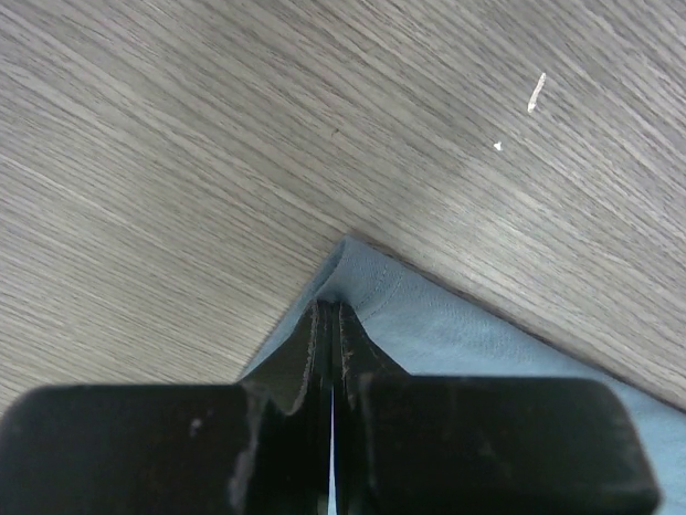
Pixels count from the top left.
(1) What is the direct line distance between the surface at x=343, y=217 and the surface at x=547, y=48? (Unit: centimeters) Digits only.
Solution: 7.6
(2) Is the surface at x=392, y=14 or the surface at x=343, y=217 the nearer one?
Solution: surface at x=392, y=14
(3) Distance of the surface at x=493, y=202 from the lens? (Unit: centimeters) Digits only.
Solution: 14.0
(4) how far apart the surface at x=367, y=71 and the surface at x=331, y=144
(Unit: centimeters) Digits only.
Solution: 2.3
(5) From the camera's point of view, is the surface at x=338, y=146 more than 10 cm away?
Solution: Yes
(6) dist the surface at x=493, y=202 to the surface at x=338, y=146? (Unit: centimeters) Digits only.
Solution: 5.3
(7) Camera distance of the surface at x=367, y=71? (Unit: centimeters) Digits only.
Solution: 12.2
